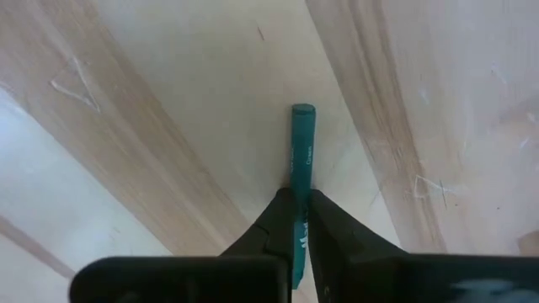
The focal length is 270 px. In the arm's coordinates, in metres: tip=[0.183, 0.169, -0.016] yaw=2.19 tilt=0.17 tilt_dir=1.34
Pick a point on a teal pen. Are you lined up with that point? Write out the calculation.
Teal pen: pixel (304, 110)
Spot straight below the gripper: (296, 199)
Gap right in the picture ≈ -0.001 m
Gap up in the picture ≈ 0.039 m
Picture right, in the arm's axes = (cos(yaw), sin(yaw)) = (cos(2.19), sin(2.19)) = (-0.580, 0.814)
Picture up, in the arm's axes = (-sin(yaw), cos(yaw)) = (-0.814, -0.580)
Move = gap right × picture right + gap up × picture up = -0.001 × (-0.580, 0.814) + 0.039 × (-0.814, -0.580) = (-0.031, -0.023) m
Goal = tip + move = (0.183, 0.169) + (-0.031, -0.023) = (0.152, 0.146) m
Length of the move = √((-0.031)² + (-0.023)²) = 0.039 m
Lined up (within 0.02 m)? 0.039 ≥ 0.02, so no
